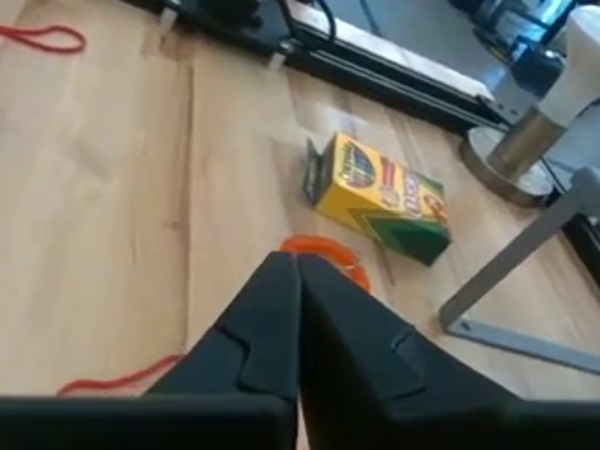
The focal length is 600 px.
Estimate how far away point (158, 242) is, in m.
0.333
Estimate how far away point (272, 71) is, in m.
0.559
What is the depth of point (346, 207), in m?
0.417
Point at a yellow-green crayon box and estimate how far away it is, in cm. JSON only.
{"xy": [365, 190], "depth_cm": 41.9}
